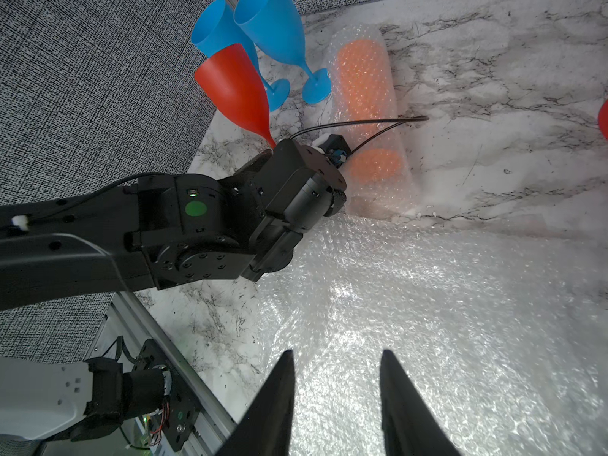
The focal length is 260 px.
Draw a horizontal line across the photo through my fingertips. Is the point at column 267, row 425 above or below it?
below
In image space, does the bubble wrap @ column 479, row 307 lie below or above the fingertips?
above
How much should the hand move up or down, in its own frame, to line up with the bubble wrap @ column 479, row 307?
down 0.108 metres
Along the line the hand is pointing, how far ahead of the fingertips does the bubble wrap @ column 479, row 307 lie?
0.140 metres
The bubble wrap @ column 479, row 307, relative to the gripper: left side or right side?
right
